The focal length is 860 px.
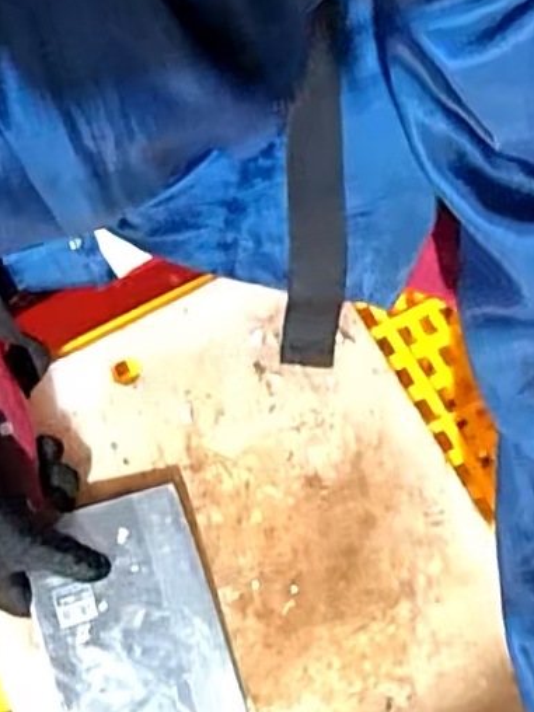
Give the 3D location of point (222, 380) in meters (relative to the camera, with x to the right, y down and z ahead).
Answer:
(-0.028, 0.016, 0.528)

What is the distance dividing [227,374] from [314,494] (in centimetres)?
8.9

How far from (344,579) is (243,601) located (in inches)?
2.34

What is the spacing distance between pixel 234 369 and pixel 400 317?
11.5 cm

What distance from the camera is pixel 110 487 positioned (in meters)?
0.498

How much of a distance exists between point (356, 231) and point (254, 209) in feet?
0.185

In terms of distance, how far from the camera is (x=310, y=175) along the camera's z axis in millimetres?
466

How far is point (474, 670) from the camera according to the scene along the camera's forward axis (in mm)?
483

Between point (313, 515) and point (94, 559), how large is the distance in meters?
0.130

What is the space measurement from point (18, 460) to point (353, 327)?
0.713ft

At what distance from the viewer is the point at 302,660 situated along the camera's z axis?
483 millimetres

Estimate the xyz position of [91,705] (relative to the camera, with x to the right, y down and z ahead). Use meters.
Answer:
(-0.094, 0.188, 0.453)

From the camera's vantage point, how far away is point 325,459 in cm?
51.8

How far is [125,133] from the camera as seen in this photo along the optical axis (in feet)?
0.868

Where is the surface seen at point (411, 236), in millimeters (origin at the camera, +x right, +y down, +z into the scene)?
(75, -62, 459)

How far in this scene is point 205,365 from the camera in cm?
53.1

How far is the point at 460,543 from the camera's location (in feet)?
1.649

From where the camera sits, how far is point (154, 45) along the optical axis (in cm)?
23.2
